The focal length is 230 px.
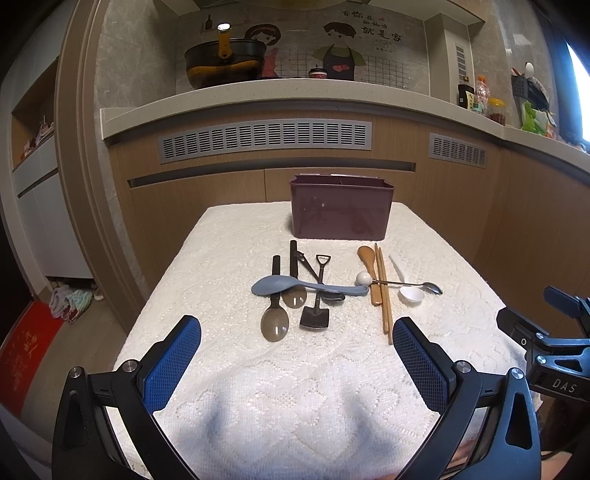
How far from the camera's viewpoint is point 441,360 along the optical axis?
6.7 centimetres

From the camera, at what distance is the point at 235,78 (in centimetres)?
58.3

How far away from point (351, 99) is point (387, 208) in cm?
31.1

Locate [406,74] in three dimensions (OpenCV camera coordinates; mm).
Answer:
(591, -937, 830)

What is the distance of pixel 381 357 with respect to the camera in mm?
200

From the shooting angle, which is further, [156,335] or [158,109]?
[158,109]

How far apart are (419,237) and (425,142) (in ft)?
1.091

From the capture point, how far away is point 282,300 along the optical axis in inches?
11.08

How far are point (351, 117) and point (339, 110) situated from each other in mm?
35

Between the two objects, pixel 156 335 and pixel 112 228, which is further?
pixel 112 228

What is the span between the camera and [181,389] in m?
0.166

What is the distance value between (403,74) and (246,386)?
1388 mm

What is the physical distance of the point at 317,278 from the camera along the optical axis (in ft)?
1.034

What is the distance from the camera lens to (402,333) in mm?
95

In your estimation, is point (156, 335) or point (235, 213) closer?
point (156, 335)

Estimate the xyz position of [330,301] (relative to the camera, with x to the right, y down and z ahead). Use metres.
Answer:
(0.043, 0.065, 0.278)

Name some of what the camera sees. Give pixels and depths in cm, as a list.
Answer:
- maroon bin (341, 212): 38.7 cm
- pot (225, 65): 52.6 cm

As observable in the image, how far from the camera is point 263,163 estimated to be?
56.8 cm
